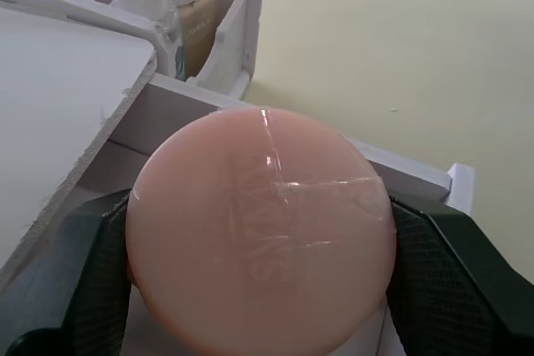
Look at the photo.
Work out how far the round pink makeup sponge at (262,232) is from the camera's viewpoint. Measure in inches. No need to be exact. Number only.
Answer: 3
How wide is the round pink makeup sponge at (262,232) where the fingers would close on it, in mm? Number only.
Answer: 54
